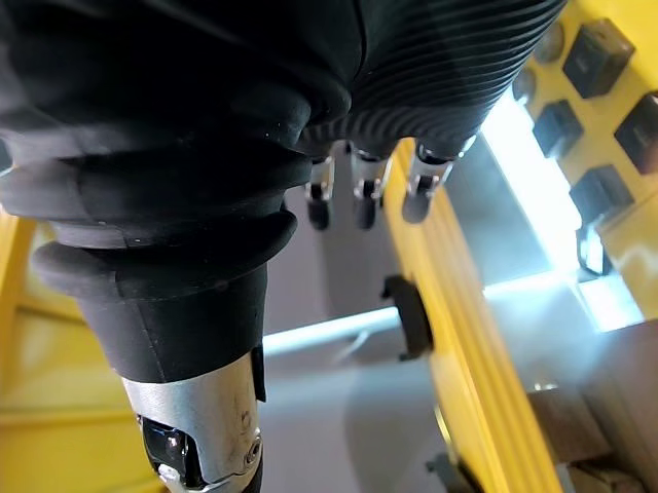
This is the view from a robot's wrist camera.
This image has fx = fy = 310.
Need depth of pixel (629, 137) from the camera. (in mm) Estimated at 528 millimetres.
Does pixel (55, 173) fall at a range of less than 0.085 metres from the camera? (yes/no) yes
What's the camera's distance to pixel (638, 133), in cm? Pixel (638, 133) sits about 51.2 centimetres away.
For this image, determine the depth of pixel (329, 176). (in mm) It's roughly 176 millimetres from the lens.
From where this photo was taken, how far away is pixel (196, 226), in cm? Roughly 6.1 centimetres from the viewpoint.
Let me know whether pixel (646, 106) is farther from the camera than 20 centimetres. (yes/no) yes
